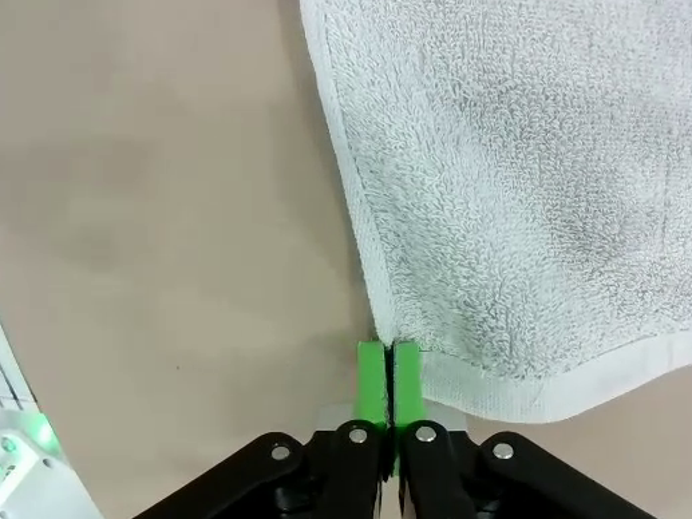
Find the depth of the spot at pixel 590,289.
Close to 5.9 inches.
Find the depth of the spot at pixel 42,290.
Close to 6.4 inches.
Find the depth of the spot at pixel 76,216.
Close to 5.9 inches.
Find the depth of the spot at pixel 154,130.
Close to 5.4 inches.
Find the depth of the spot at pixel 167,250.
Close to 6.0 inches.
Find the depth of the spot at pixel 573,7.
Close to 4.5 inches.
